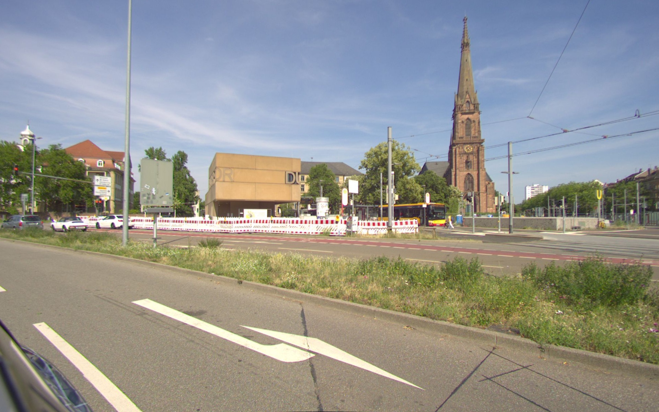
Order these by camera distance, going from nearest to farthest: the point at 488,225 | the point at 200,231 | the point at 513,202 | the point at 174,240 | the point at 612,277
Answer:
the point at 612,277 → the point at 174,240 → the point at 513,202 → the point at 200,231 → the point at 488,225

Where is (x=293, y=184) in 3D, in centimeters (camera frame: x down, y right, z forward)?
(-215, -341, 3814)

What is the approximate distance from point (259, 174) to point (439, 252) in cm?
2611

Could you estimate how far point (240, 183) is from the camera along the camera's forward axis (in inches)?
1409

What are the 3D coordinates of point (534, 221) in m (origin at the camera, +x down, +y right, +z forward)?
(1.82, 23.77, 38.77)

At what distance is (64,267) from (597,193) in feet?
159

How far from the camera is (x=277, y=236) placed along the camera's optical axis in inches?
931

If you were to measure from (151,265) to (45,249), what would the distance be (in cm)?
979

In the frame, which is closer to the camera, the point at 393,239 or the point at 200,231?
the point at 393,239

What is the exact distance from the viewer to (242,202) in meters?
35.9

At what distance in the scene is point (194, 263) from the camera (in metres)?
8.80

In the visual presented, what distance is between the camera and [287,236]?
2280cm

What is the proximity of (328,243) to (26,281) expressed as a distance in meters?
12.3

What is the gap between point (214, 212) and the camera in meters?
38.1

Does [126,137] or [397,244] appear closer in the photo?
[126,137]

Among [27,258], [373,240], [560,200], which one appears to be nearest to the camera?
[27,258]

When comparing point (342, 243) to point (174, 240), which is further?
point (174, 240)

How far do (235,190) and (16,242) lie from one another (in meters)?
19.3

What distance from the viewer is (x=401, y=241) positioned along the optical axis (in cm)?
1862

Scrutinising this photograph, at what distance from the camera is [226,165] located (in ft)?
116

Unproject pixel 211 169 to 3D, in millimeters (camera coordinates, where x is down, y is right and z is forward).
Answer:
(-4074, -13560, 41132)

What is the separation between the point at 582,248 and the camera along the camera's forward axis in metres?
15.8

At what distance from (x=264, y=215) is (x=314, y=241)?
19.5 metres
